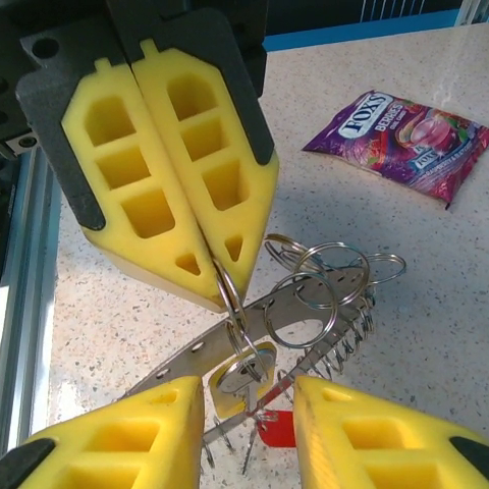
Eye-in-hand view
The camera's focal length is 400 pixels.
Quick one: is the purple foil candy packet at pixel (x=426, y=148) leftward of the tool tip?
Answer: No
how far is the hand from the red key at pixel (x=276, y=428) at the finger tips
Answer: Around 19.5 centimeters
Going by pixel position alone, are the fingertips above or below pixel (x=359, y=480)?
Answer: Above
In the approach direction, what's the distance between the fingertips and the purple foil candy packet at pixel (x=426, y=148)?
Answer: Around 34.0 centimeters
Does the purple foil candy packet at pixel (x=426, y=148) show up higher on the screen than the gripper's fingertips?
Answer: Yes
